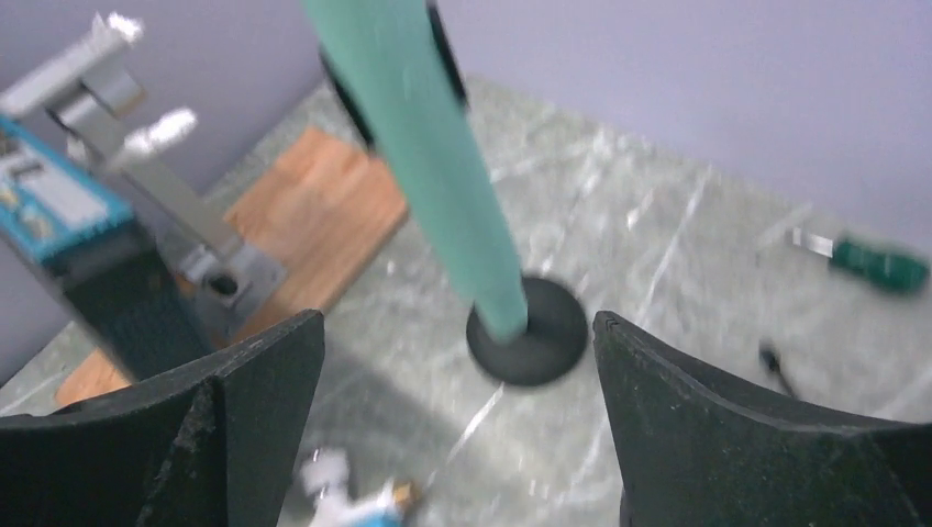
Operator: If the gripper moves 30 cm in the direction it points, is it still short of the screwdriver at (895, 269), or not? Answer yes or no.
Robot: No.
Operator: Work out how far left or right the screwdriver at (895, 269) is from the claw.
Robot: 32.1 cm right.
